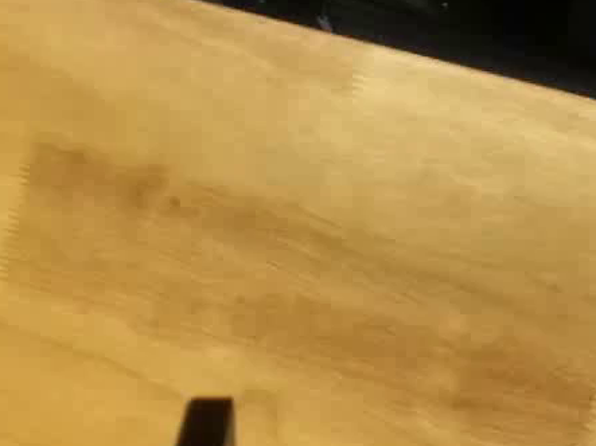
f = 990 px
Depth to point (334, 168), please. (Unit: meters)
About 0.419 meters from the camera.

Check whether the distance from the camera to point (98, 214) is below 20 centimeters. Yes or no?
No

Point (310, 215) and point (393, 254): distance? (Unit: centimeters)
That's roughly 3.9 centimeters.

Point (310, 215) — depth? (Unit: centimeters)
Roughly 42.1 centimeters.

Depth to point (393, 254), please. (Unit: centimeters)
Maybe 41.3 centimeters.

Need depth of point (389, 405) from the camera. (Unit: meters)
Approximately 0.412 meters.

